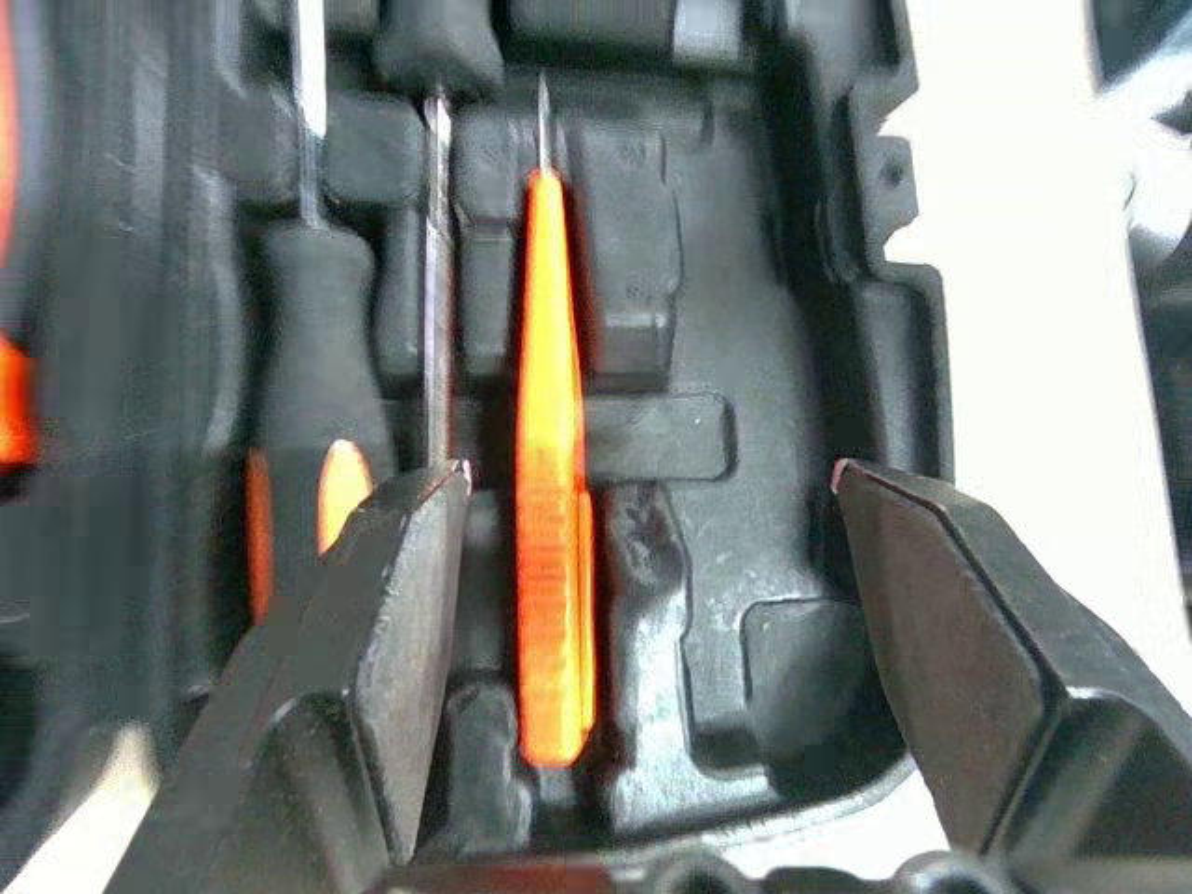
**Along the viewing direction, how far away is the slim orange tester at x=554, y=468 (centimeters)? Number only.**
12.5

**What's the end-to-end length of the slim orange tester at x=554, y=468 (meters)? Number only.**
0.107

